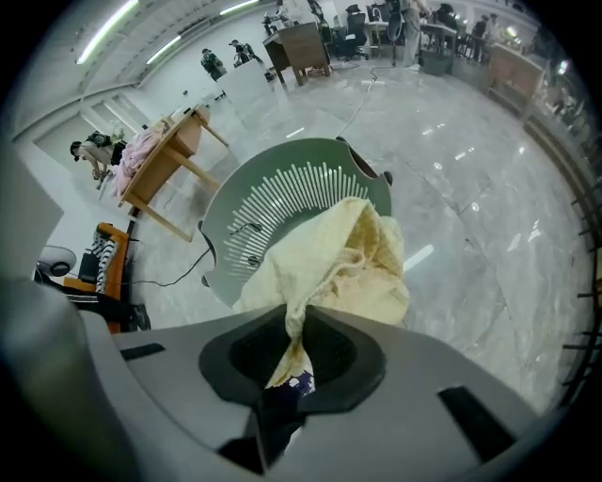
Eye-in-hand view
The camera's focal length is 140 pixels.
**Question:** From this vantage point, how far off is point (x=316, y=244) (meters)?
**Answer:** 0.110

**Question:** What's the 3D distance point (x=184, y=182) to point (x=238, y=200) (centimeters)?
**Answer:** 136.6

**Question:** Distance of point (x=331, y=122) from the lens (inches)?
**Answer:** 29.5

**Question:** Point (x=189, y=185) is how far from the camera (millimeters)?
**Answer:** 1078

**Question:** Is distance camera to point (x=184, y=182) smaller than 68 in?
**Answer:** yes

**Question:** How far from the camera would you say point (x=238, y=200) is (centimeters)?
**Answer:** 34.4

